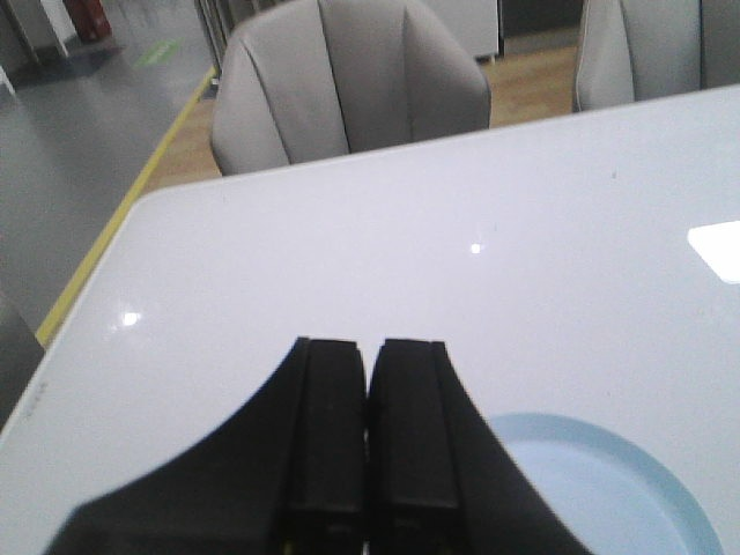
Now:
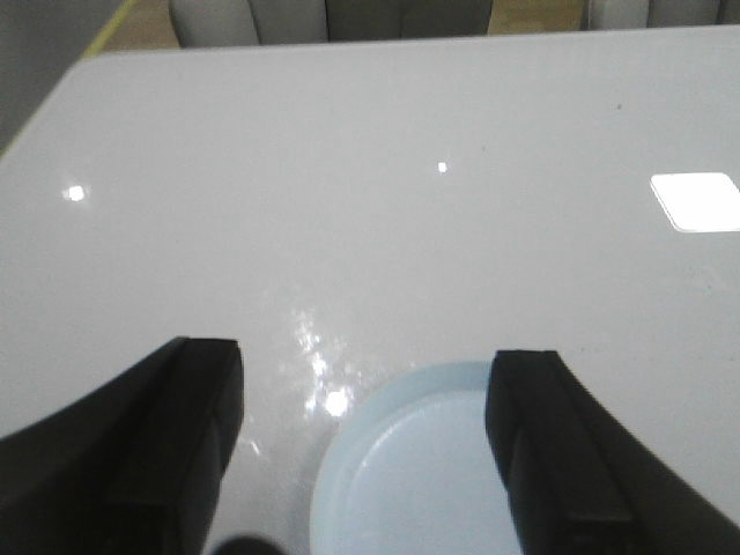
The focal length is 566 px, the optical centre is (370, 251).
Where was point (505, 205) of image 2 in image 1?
[523, 275]
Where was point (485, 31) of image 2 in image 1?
[487, 126]
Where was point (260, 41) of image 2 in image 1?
[290, 160]
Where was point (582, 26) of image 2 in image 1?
[573, 108]
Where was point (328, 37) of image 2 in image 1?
[349, 148]
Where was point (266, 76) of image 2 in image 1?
[298, 190]
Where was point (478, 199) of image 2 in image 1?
[497, 273]
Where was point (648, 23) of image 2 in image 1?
[637, 98]
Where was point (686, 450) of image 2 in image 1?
[720, 479]
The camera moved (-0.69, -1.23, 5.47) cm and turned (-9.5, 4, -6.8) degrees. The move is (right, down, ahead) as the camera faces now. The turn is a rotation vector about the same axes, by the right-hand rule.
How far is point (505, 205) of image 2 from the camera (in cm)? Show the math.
Match in image 1: (523, 275)
Lens distortion: small
Corrected for the turn = (523, 275) rotated by (9.5, -4, 6.8) degrees = (484, 197)
Parallax in x = 484 - 505 = -21 px
Pixels from centre = 484 - 370 = 114 px
Depth = (focal length × move right - pixels from centre × move ahead) / parallax = (566 × (-0.69) - 114 × 5.47) / (-21) = (-390.54 - 623.58) / (-21) = -1014.12 / (-21) = 48.3 cm
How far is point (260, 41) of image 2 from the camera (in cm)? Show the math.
Match in image 1: (290, 160)
Lens distortion: small
Corrected for the turn = (290, 160) rotated by (9.5, -4, 6.8) degrees = (263, 47)
Parallax in y = 47 - 41 = 6 px, too small to triangulate
Depth ≈ 93.0 cm
